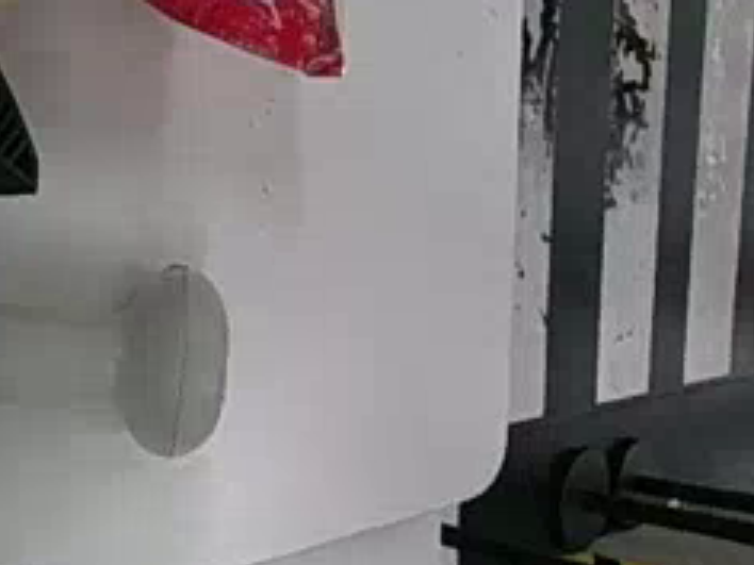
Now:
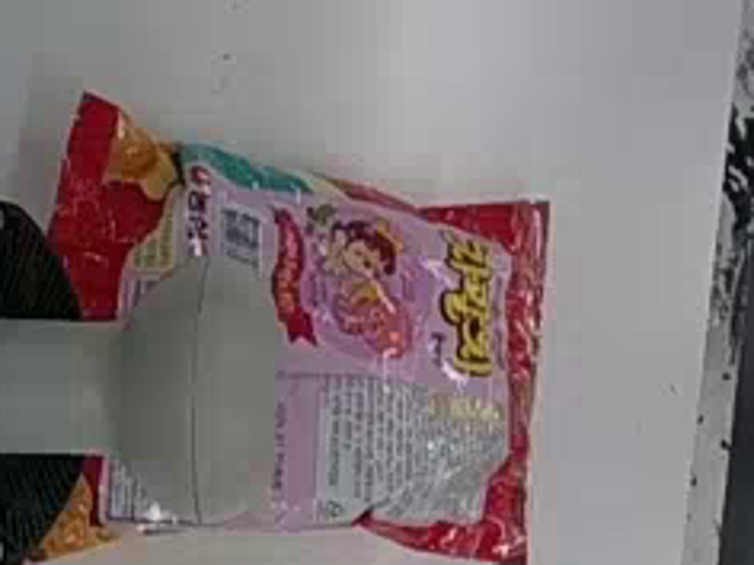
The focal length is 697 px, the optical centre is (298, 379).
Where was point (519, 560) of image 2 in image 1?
[332, 75]
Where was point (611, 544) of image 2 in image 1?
[443, 166]
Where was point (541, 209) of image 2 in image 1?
out of view
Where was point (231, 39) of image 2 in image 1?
out of view
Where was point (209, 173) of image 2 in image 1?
out of view
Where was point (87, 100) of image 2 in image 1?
out of view
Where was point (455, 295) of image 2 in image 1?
out of view
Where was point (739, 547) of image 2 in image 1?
[562, 333]
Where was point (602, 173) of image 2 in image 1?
out of view
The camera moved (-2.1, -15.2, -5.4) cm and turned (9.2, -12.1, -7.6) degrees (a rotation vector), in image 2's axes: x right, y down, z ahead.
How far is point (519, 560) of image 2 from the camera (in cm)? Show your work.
In image 1: (332, 75)
Lens distortion: small
With the camera's turn undone = (332, 75) rotated by (-9.2, 12.1, 7.6) degrees = (510, 208)
Disparity in y = 208 - 560 = -352 px
Pixels from centre = 208 - 379 = -171 px
Depth = (focal length * move down - pixels from centre * move ahead) / disparity = (697 * (-15.2) - (-171) * (-5.4)) / (-352) = (-10594.4 - 923.4) / (-352) = -11517.8 / (-352) = 32.7 cm
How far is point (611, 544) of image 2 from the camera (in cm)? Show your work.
In image 1: (443, 166)
Lens distortion: small
With the camera's turn undone = (443, 166) rotated by (-9.2, 12.1, 7.6) degrees = (619, 304)
Disparity in y = 304 - 544 = -240 px
Pixels from centre = 304 - 379 = -75 px
Depth = (focal length * move down - pixels from centre * move ahead) / disparity = (697 * (-15.2) - (-75) * (-5.4)) / (-240) = (-10594.4 - 405) / (-240) = -10999.4 / (-240) = 45.8 cm
